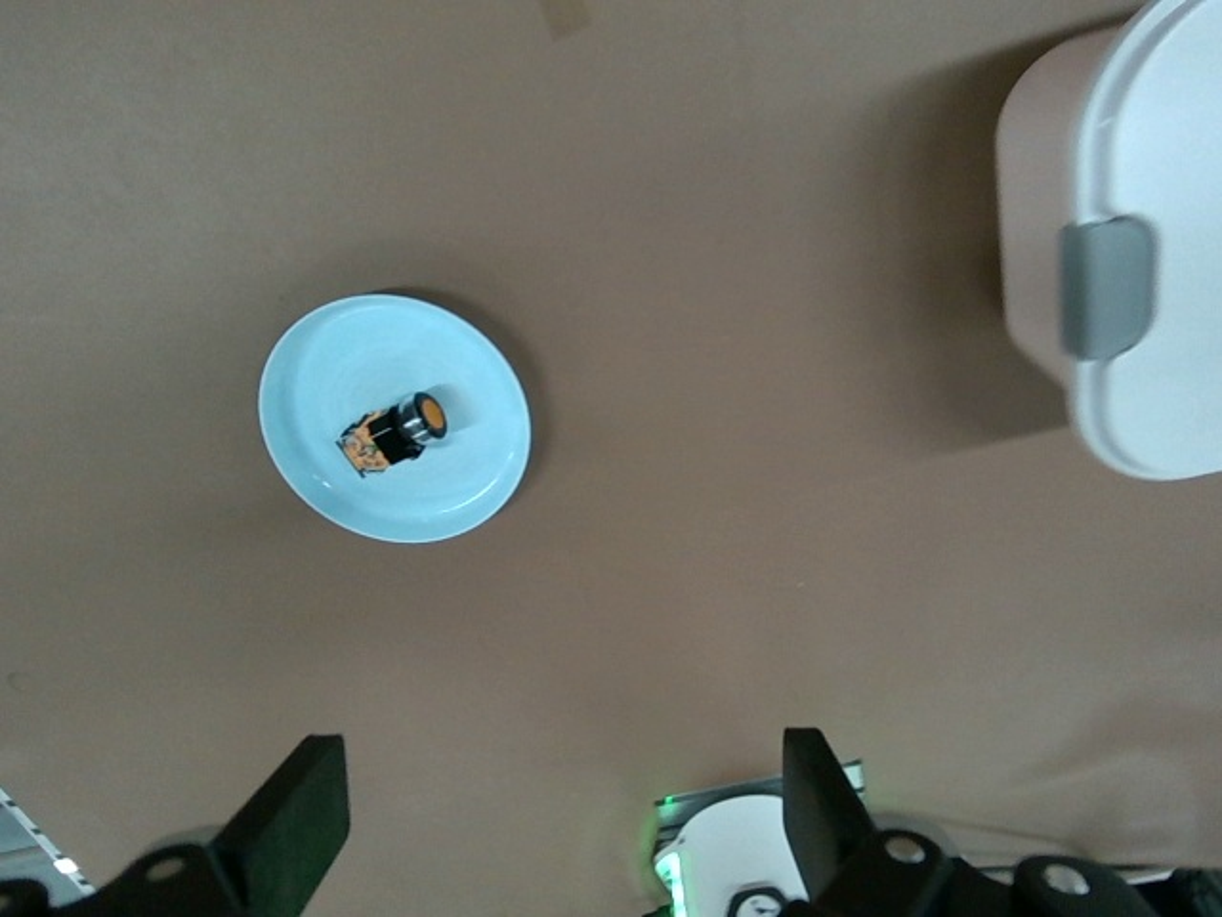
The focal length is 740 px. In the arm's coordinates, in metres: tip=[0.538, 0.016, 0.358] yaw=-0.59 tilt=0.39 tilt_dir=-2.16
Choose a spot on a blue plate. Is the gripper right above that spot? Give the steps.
Blue plate: pixel (363, 352)
Going straight down, the gripper lands at: (599, 307)
Error right in the picture ≈ -0.162 m
Error up in the picture ≈ -0.026 m
Picture right, in the arm's axes = (cos(yaw), sin(yaw)) = (cos(-0.59), sin(-0.59)) = (0.831, -0.556)
Picture up, in the arm's axes = (-sin(yaw), cos(yaw)) = (0.556, 0.831)
Move = error right × picture right + error up × picture up = -0.162 × (0.831, -0.556) + (-0.026) × (0.556, 0.831) = (-0.149, 0.068) m
New position = tip + move = (0.538, 0.016) + (-0.149, 0.068) = (0.389, 0.084) m
Length of the move = √((-0.149)² + 0.068²) = 0.164 m
Lined up (within 0.02 m)? 0.164 ≥ 0.02, so no
